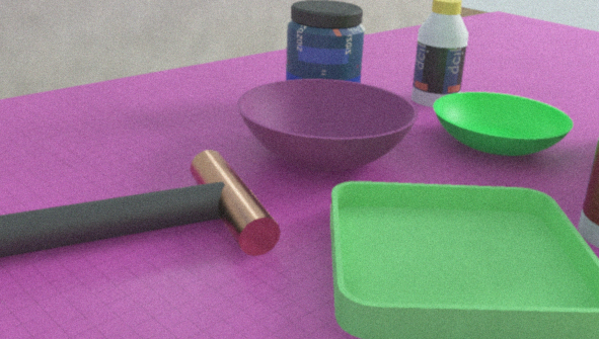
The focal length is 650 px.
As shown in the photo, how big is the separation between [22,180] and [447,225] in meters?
0.308

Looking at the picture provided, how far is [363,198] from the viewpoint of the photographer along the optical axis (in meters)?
0.461

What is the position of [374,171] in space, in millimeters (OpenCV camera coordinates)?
(61, 2, 526)

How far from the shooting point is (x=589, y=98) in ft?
2.402

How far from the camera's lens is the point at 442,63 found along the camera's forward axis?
25.95 inches

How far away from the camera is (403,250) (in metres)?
0.411

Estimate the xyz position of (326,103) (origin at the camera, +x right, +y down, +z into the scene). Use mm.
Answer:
(25, -61, 599)

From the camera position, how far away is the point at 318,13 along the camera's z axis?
591 mm

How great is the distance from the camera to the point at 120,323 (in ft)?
1.130

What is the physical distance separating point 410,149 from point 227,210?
21.7 centimetres

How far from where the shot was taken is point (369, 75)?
0.780 metres

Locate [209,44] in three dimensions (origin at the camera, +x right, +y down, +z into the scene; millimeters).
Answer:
(-126, -176, 916)

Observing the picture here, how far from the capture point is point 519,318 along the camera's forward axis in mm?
329

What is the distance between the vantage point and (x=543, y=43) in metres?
0.987

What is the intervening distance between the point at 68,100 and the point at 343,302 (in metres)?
0.423
